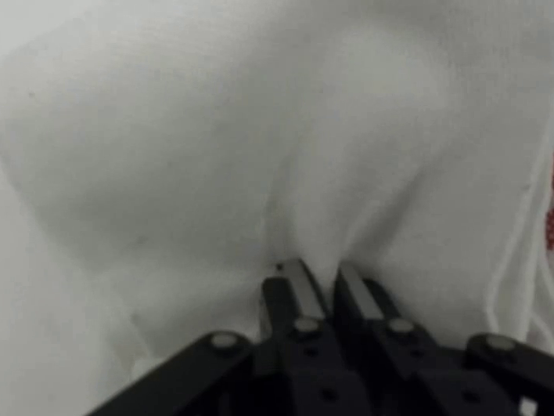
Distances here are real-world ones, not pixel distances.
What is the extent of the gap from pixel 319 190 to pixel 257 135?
0.075 ft

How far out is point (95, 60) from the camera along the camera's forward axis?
0.505ft

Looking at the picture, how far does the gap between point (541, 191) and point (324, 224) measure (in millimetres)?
57

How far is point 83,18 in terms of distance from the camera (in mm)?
157

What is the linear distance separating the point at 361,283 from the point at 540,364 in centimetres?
4.8

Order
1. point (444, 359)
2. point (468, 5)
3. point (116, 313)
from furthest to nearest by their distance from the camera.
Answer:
point (116, 313)
point (468, 5)
point (444, 359)

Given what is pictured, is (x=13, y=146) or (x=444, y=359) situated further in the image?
(x=13, y=146)

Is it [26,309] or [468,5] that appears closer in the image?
[468,5]

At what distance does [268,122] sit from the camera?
0.160 metres

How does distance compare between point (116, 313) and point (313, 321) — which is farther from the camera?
point (116, 313)

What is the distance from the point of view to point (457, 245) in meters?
0.158

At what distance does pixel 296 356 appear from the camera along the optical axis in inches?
4.61

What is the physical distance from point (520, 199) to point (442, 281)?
28mm

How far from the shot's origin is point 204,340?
12.0cm

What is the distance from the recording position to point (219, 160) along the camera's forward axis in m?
0.161

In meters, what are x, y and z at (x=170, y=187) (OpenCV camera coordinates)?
(-0.030, -0.006, 0.161)

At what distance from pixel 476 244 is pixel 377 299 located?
3.1 cm

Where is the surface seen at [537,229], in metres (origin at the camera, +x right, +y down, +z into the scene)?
(0.069, 0.006, 0.163)

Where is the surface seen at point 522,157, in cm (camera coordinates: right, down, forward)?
(6.1, -1.3, 15.4)

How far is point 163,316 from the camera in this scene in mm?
170

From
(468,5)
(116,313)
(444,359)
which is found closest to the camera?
(444,359)

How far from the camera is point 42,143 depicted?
0.158m

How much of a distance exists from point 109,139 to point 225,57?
0.128 ft
